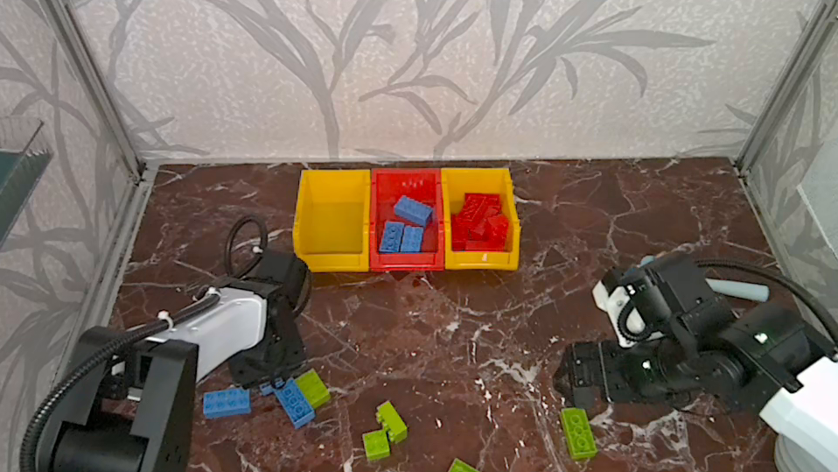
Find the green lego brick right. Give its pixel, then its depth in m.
(582, 441), 0.873 m
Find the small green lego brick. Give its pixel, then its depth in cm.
(376, 445), 87.4 cm
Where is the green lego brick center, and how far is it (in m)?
(388, 418), 0.887 m
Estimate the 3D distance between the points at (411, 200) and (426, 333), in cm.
25.1
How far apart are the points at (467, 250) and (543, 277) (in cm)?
13.6
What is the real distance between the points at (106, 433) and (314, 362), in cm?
49.0
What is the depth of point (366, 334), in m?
0.999
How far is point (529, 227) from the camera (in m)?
1.142
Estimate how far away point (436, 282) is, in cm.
105.9
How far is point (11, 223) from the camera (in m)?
0.723
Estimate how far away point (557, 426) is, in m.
0.908
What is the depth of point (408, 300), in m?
1.041
